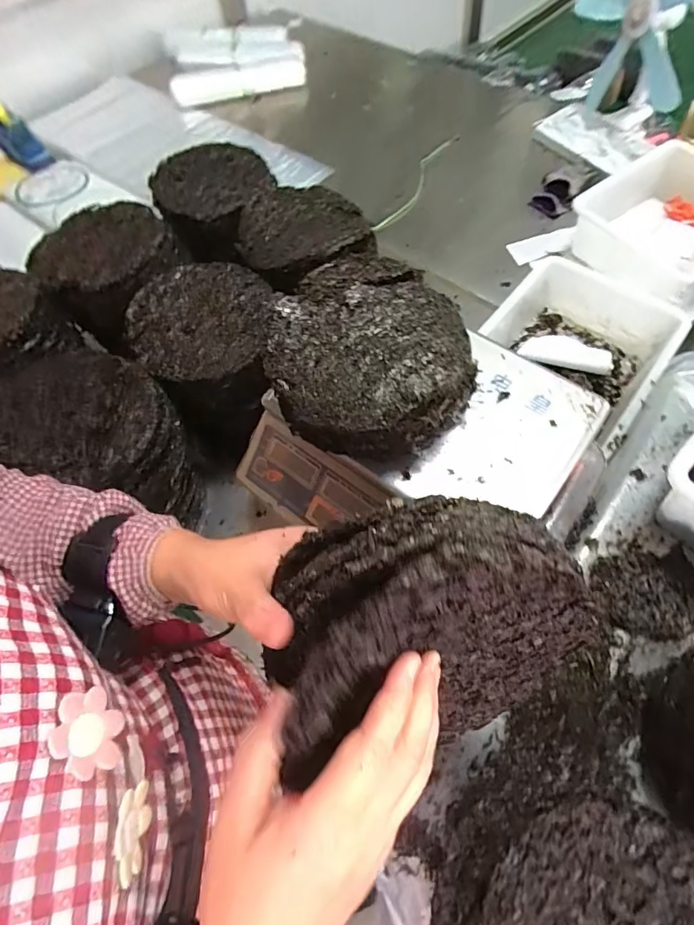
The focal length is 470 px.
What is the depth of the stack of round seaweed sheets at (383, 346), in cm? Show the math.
Endpoints: (262, 361), (475, 361)
Actual span ≈ 22.9 cm
Span in the image = 475 − 262 = 213 px
Distance = focal length × actual span ÷ span in the image = 470 × 22.9 ÷ 213 = 50.5 cm
